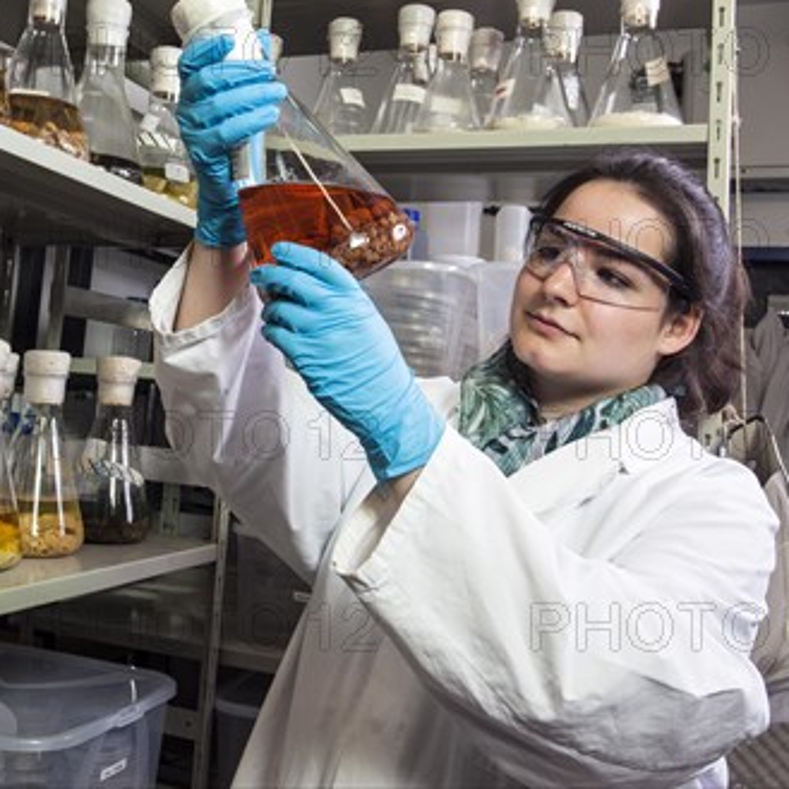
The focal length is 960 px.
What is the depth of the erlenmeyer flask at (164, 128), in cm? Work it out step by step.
Opposite edges: (162, 45), (182, 204)
True size ≈ 22.6 cm
Size in the image = sqrt((182 - 162)^2 + (204 - 45)^2) = 160 px
Distance from the camera = focal length * true size / size in the image = 960 * 22.6 / 160 = 135.6 cm
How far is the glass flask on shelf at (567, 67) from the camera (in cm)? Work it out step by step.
Opposite edges: (565, 9), (571, 125)
True size ≈ 19.6 cm
Size in the image = sqrt((571 - 565)^2 + (125 - 9)^2) = 116 px
Distance from the camera = focal length * true size / size in the image = 960 * 19.6 / 116 = 162.2 cm
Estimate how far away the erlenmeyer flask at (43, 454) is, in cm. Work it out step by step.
Opposite edges: (35, 349), (52, 558)
True size ≈ 25.3 cm
Size in the image = sqrt((52 - 35)^2 + (558 - 349)^2) = 210 px
Distance from the camera = focal length * true size / size in the image = 960 * 25.3 / 210 = 115.7 cm
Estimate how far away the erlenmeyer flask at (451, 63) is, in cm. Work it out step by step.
Opposite edges: (443, 9), (448, 132)
True size ≈ 21.6 cm
Size in the image = sqrt((448 - 443)^2 + (132 - 9)^2) = 123 px
Distance from the camera = focal length * true size / size in the image = 960 * 21.6 / 123 = 168.6 cm
